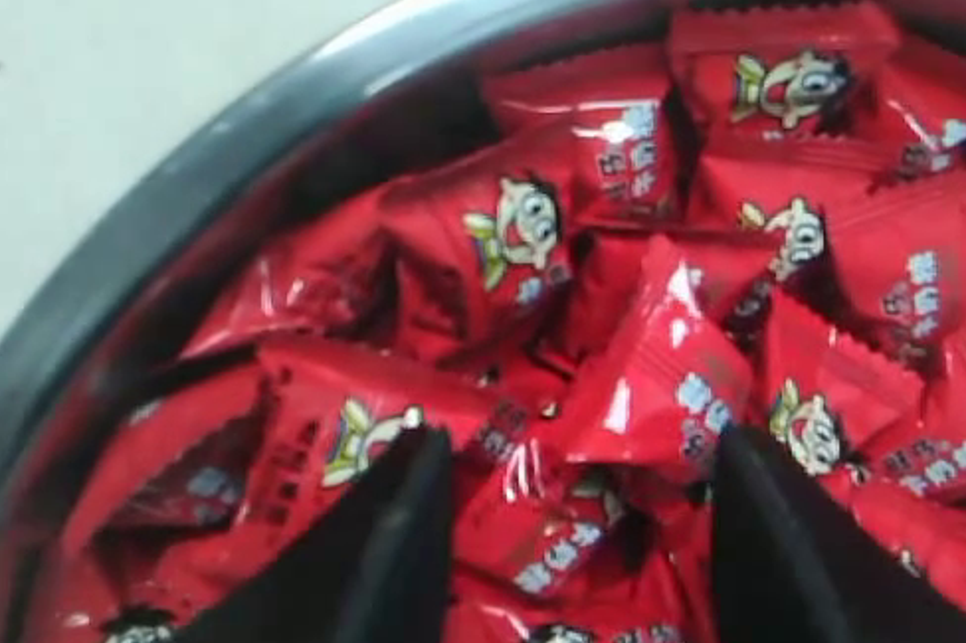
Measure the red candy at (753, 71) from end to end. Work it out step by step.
Physical size ≈ 2.7 cm
Edges: (676, 75), (878, 66)
Size in the image = √((878 − 676)² + (75 − 66)²) = 202 px
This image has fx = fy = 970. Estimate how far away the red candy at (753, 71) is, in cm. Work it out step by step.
Depth = focal length × physical size ÷ size in the image = 970 × 2.7 ÷ 202 = 13.0 cm
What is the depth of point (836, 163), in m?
0.138
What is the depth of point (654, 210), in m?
0.138
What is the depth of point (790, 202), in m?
0.137
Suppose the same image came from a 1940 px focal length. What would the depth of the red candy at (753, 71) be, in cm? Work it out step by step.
Depth = focal length × physical size ÷ size in the image = 1940 × 2.7 ÷ 202 = 25.9 cm
